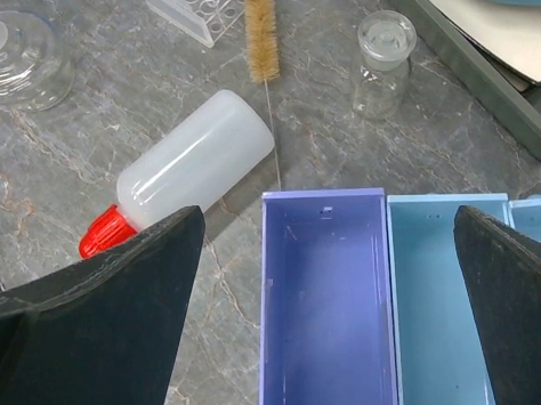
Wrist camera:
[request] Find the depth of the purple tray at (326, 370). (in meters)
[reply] 0.301 m
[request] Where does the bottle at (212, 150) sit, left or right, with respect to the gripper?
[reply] left
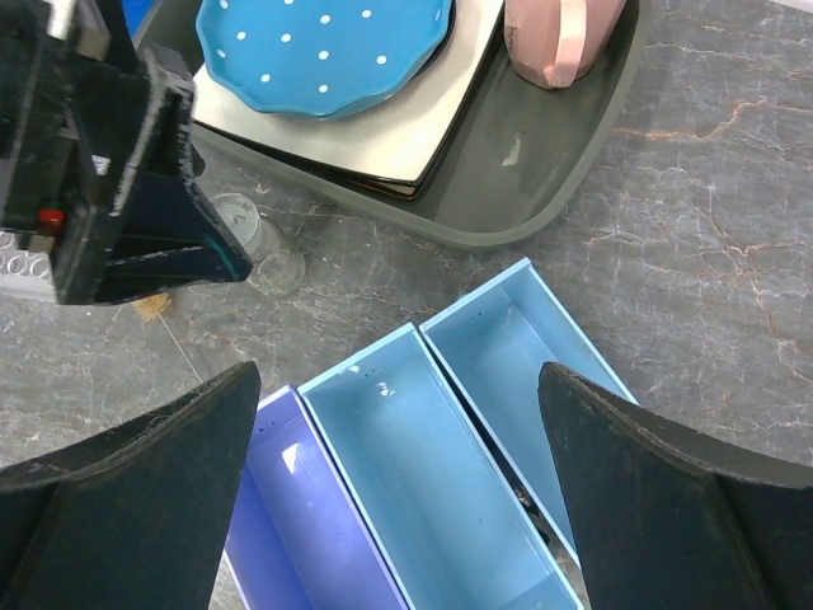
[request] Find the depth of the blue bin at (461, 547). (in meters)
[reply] 0.308 m
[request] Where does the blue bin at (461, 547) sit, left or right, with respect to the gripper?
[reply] right
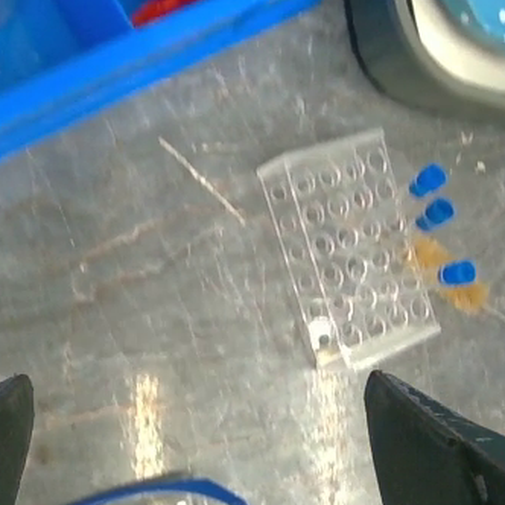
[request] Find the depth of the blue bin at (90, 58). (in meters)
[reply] 0.238 m
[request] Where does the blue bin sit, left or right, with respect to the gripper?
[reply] left
